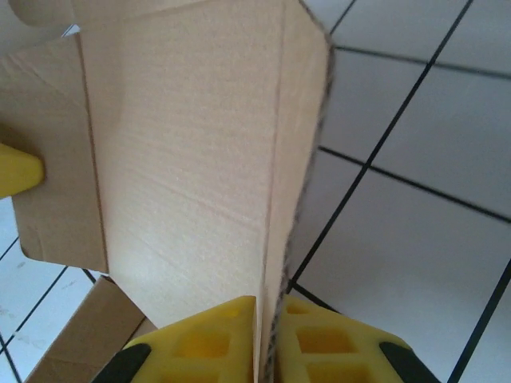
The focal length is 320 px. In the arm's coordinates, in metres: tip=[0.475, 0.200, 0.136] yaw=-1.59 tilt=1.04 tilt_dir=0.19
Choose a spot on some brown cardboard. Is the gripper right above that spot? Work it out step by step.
Brown cardboard: pixel (104, 323)
Where the gripper would land: (328, 346)
Offset right in the image ~ -0.149 m
Offset up in the image ~ 0.019 m
Image right, in the arm's axes = (cos(yaw), sin(yaw)) = (cos(-1.59), sin(-1.59)) = (-0.019, -1.000)
Image up, in the arm's axes = (-sin(yaw), cos(yaw)) = (1.000, -0.019)
Move = offset right * image right + offset up * image up = -0.149 * (-0.019, -1.000) + 0.019 * (1.000, -0.019) = (0.022, 0.149) m
Target = tip + move = (0.475, 0.200) + (0.022, 0.149) = (0.497, 0.349) m
Distance to move = sqrt(0.022**2 + 0.149**2) = 0.151 m
Lined up (within 0.02 m)? 0.151 >= 0.02, so no
